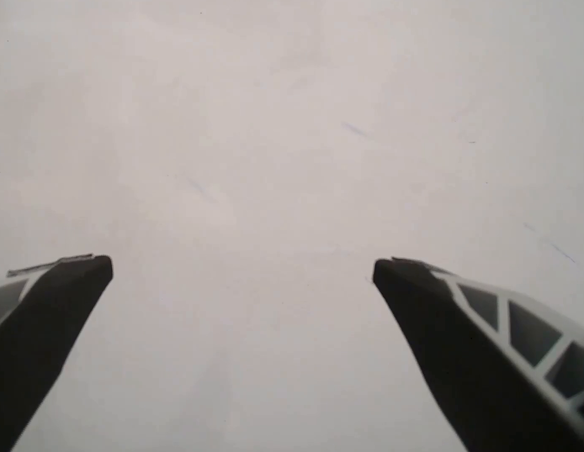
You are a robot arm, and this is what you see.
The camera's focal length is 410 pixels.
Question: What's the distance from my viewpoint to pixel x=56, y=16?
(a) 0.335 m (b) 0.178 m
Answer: b

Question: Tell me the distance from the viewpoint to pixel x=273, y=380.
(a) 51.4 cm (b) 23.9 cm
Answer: b

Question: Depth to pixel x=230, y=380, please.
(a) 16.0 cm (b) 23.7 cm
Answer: b

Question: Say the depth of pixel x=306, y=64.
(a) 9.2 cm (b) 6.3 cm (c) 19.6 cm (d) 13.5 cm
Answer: c

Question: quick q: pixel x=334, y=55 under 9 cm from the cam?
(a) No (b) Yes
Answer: a

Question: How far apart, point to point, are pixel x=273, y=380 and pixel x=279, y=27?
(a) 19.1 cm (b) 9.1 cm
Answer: a

